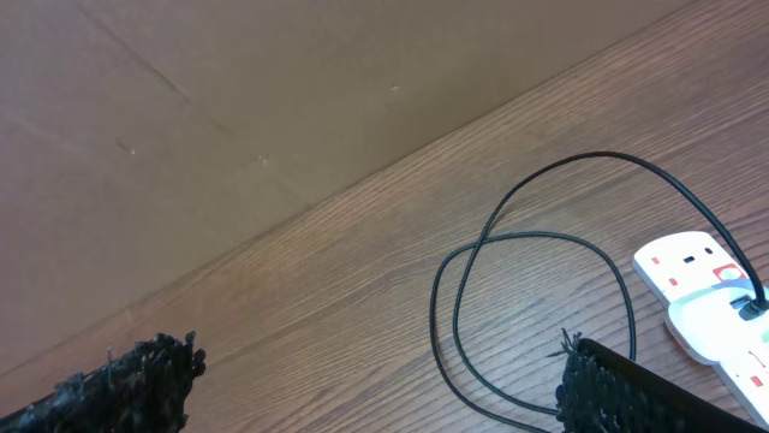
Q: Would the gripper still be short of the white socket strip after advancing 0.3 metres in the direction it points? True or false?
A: false
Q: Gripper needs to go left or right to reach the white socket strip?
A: right
